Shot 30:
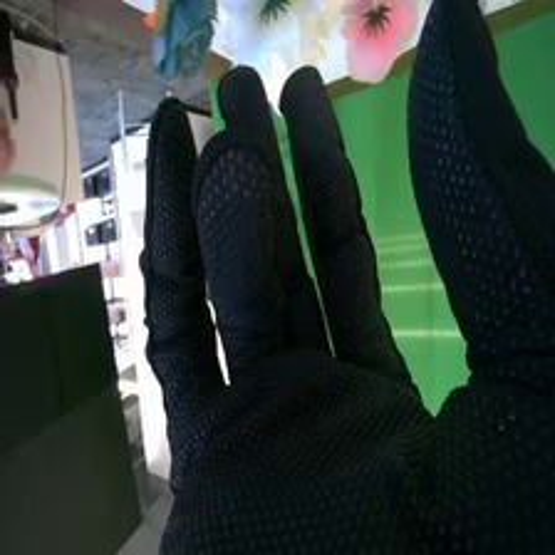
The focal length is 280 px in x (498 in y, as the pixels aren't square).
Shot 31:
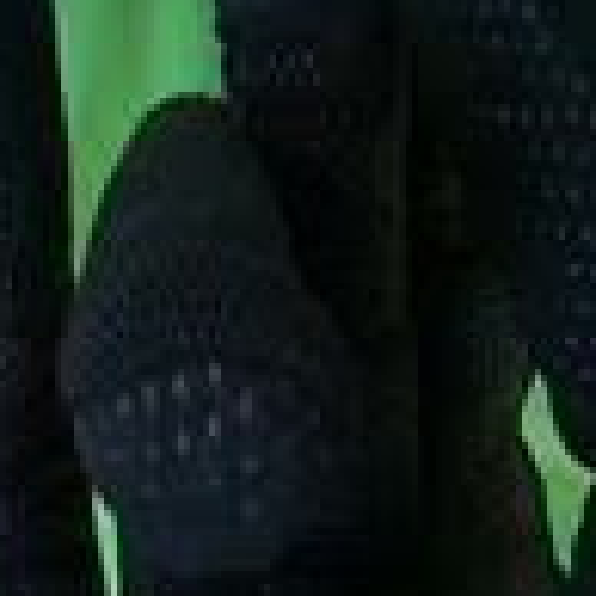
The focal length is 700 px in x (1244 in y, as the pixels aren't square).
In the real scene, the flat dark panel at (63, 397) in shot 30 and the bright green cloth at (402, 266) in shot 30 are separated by 0.772 m, point to point.
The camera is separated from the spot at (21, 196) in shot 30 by 0.460 m.
